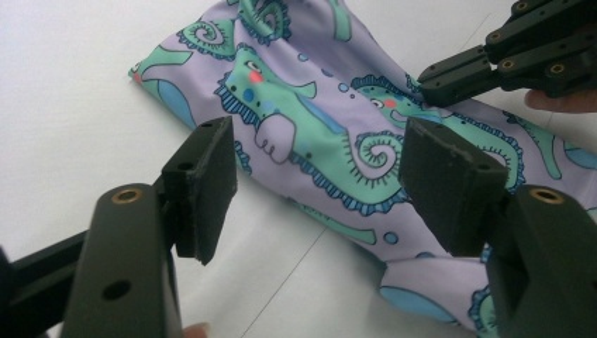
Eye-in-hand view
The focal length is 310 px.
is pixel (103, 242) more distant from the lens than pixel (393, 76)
No.
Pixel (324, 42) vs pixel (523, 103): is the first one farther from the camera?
No.
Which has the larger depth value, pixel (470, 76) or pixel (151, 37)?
Pixel (151, 37).
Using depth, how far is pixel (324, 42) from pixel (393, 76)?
1.9 inches.
